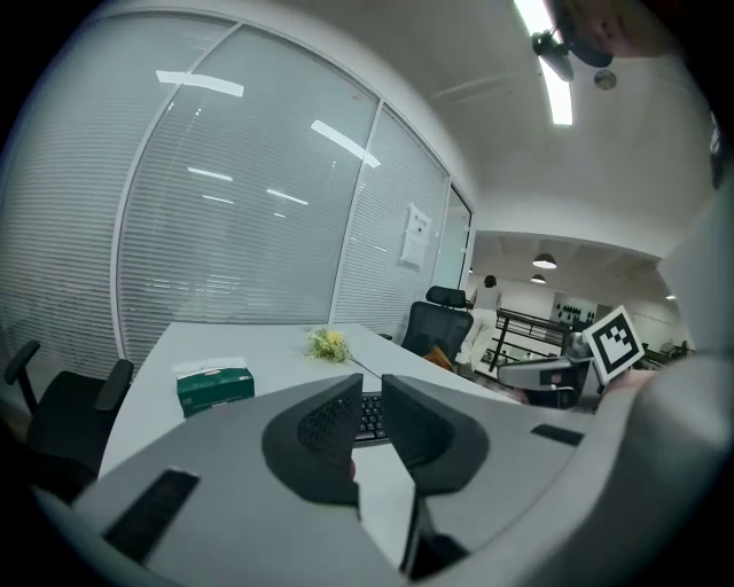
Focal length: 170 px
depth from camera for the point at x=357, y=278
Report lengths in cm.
Approximately 106.5 cm.

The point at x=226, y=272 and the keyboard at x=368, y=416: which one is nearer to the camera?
The keyboard at x=368, y=416 is the nearer one.

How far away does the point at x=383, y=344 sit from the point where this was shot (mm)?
Its depth is about 833 mm.

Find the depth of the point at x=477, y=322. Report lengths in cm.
Maybe 197.2 cm.

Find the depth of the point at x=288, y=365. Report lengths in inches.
It's about 19.5 in away.

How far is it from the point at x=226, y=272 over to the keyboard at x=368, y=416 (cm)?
Around 74.6 cm, point to point.

